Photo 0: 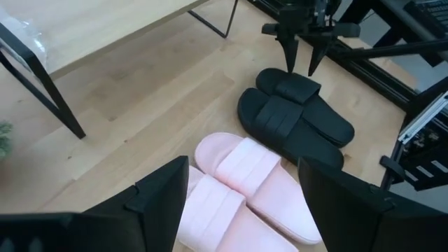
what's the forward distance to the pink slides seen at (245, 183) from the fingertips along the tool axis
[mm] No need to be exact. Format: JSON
{"answer_mm": 199}
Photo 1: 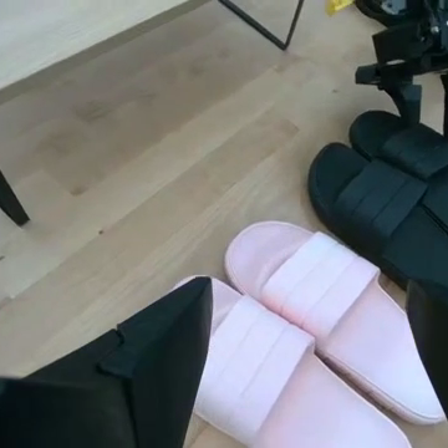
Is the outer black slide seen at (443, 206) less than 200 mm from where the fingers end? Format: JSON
{"answer": false}
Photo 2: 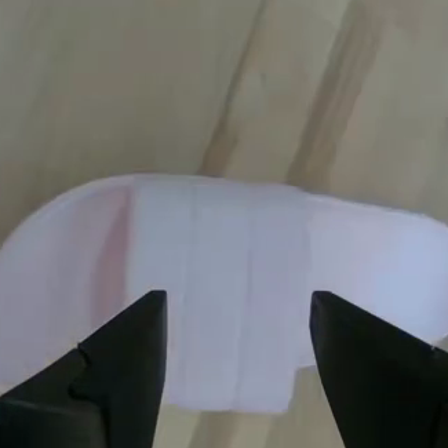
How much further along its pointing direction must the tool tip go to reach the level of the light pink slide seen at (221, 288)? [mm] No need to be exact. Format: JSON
{"answer_mm": 59}
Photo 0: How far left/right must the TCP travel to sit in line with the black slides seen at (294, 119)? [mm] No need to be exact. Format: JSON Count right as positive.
{"right_mm": 114}
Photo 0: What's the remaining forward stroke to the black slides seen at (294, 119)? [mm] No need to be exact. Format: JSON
{"answer_mm": 300}
